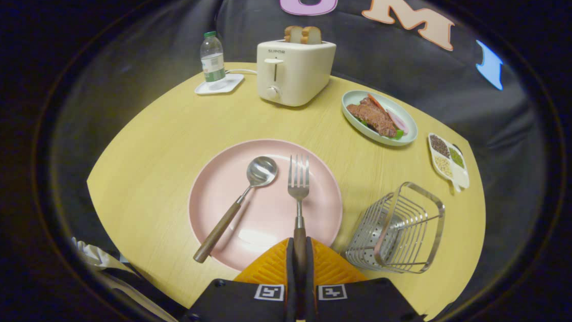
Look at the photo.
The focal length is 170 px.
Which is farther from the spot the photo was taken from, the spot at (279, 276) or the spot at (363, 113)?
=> the spot at (363, 113)
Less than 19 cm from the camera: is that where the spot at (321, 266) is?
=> yes
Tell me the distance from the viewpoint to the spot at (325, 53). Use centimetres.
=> 28.6 cm
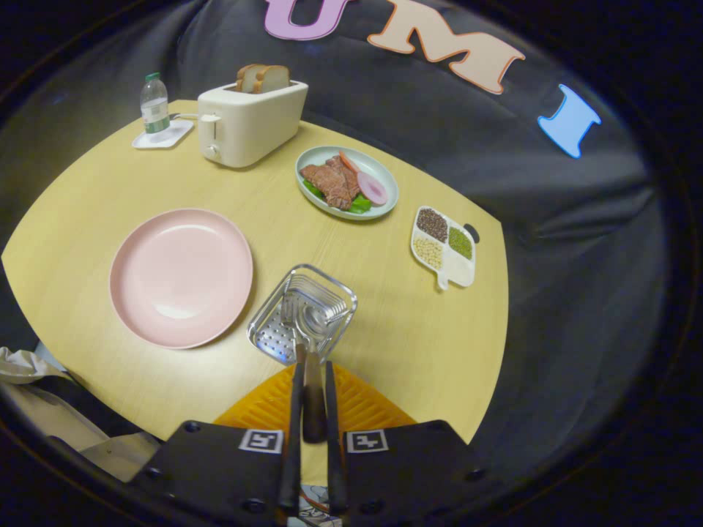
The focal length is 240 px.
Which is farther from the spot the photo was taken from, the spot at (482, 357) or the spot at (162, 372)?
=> the spot at (482, 357)
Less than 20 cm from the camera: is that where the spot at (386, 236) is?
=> no
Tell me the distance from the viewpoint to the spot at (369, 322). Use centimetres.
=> 33.6 cm
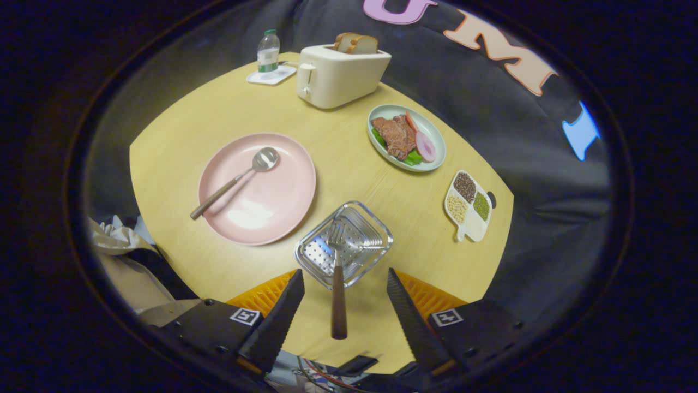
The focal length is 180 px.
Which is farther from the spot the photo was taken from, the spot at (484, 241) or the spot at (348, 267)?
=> the spot at (484, 241)
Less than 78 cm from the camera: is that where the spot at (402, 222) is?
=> yes
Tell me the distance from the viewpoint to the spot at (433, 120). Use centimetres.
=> 43.5 cm
